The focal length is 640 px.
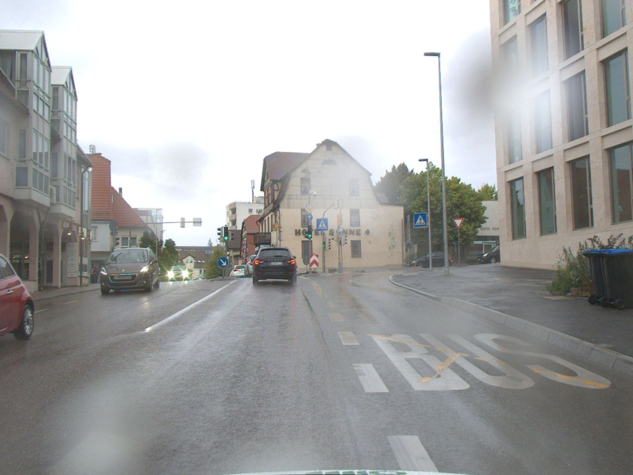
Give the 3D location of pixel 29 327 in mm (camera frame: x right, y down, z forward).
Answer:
(-4968, 1487, 11134)

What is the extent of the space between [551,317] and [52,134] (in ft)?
72.1

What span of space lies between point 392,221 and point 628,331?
2236 inches

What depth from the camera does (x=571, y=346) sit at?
29.6 ft

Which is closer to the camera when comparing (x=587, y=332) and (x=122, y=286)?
(x=587, y=332)

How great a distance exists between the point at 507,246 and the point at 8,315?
30128 millimetres

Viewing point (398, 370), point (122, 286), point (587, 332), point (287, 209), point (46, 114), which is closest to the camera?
point (398, 370)

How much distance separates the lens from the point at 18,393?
22.2ft

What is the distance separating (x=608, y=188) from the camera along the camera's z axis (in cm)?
2779

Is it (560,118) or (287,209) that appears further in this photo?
(287,209)

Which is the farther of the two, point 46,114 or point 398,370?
point 46,114

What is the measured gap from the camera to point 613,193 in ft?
91.1

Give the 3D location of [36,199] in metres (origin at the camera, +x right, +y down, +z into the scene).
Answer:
(-10.64, -1.38, 24.41)

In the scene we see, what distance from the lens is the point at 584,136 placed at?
29070mm

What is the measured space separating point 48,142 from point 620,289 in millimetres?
22327

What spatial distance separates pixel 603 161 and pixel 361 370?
24.1m

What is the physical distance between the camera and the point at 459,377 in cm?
726

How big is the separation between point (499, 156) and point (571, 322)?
27.6 metres

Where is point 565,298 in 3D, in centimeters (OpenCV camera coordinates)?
(579, 134, 1479)

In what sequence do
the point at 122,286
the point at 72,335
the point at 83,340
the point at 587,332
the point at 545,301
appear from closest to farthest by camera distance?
the point at 587,332 < the point at 83,340 < the point at 72,335 < the point at 545,301 < the point at 122,286

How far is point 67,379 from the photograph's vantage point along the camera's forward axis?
7.42 metres

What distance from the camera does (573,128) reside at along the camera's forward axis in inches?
1196

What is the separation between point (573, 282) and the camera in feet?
51.0
